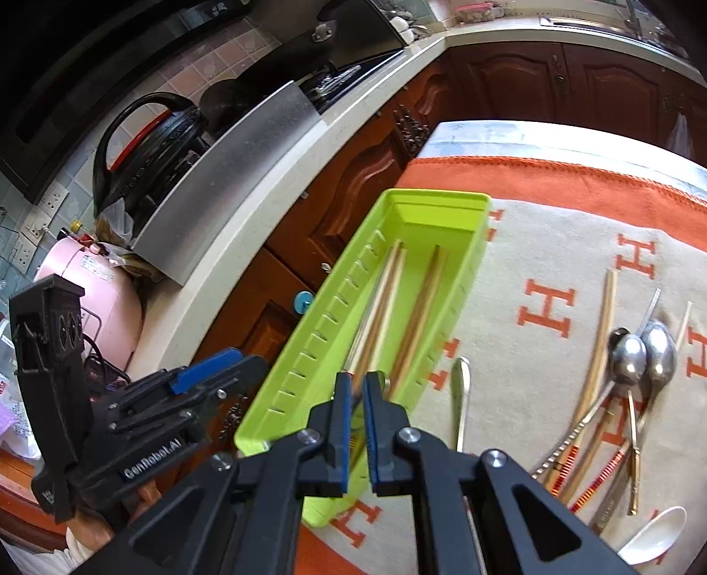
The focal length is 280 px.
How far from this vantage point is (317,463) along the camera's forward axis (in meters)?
0.068

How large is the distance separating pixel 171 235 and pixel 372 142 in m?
0.368

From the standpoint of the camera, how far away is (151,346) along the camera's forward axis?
29.0 cm

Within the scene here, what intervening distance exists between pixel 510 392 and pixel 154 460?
0.220 m

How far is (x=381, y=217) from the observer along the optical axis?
289mm

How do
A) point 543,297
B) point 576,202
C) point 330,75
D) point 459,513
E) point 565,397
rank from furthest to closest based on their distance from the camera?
point 330,75
point 576,202
point 543,297
point 565,397
point 459,513

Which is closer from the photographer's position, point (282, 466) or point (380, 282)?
point (282, 466)

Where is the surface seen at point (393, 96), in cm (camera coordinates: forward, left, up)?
(46.9, -7.9, 38.9)

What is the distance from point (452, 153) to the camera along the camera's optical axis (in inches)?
13.96

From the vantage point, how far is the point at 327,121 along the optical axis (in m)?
0.392

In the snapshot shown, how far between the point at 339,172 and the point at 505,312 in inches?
13.14

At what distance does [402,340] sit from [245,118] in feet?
1.169

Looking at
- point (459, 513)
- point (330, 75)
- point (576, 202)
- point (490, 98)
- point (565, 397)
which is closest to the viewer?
point (459, 513)

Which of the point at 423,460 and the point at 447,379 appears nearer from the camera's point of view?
the point at 423,460

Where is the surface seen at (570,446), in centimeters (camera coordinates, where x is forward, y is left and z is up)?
(12.2, -14.7, -10.3)

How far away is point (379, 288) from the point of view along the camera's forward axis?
272mm

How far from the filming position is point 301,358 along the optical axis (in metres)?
0.246

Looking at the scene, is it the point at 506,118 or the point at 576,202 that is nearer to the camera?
the point at 576,202

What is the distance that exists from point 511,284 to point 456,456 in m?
0.188

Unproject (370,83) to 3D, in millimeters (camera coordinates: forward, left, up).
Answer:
(438, -32, 397)

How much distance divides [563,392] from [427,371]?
0.355ft

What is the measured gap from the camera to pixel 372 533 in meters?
0.152

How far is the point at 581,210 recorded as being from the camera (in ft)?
0.682
